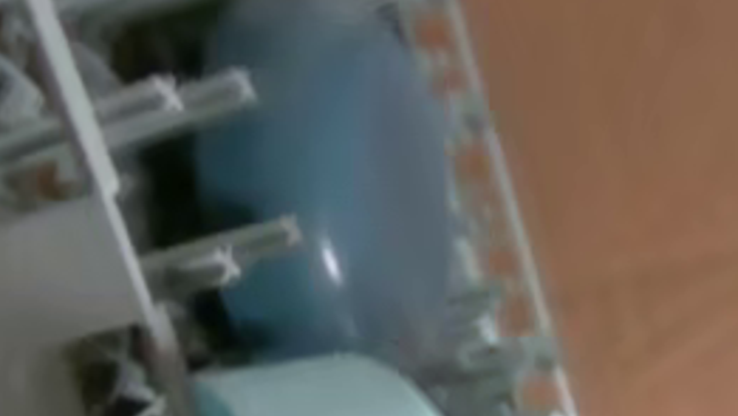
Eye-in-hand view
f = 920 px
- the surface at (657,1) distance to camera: 77.5 cm
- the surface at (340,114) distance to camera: 38.1 cm
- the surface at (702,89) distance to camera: 76.7 cm
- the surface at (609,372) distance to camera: 80.7 cm
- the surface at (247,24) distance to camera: 38.2 cm
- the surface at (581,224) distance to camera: 80.4 cm
